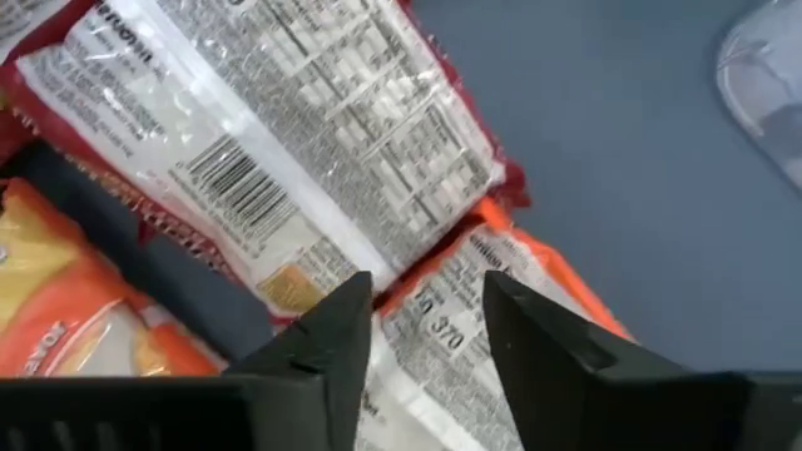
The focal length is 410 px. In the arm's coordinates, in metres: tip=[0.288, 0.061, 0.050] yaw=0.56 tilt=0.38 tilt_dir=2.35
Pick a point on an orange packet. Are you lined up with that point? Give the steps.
Orange packet: pixel (470, 332)
Spot straight below the gripper: (439, 281)
Error right in the picture ≈ 0.010 m
Error up in the picture ≈ -0.017 m
Picture right, in the arm's axes = (cos(yaw), sin(yaw)) = (cos(0.56), sin(0.56)) = (0.847, 0.531)
Picture up, in the arm's axes = (-sin(yaw), cos(yaw)) = (-0.531, 0.847)
Move = error right * picture right + error up * picture up = 0.010 * (0.847, 0.531) + (-0.017) * (-0.531, 0.847) = (0.017, -0.009) m
Target = tip + move = (0.288, 0.061) + (0.017, -0.009) = (0.305, 0.052) m
Length of the move = sqrt(0.017^2 + (-0.009)^2) = 0.019 m
Lined up (within 0.02 m)? 0.019 < 0.02, so yes
